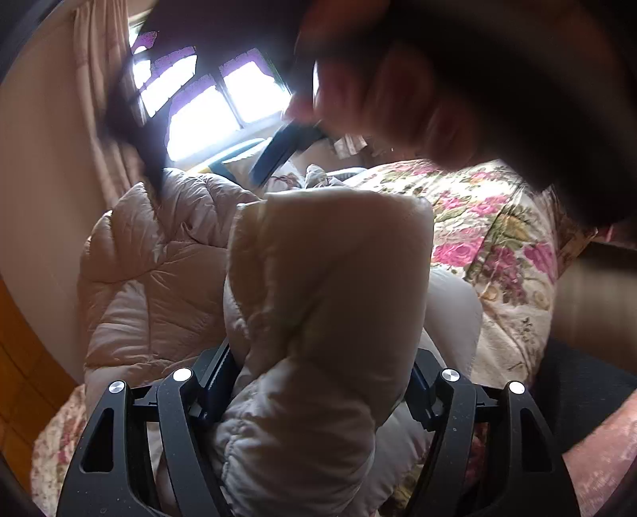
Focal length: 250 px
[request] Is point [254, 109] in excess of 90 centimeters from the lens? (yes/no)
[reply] Yes.
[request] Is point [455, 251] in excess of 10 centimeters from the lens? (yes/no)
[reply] Yes.
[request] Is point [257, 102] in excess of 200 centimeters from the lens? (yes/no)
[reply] No.
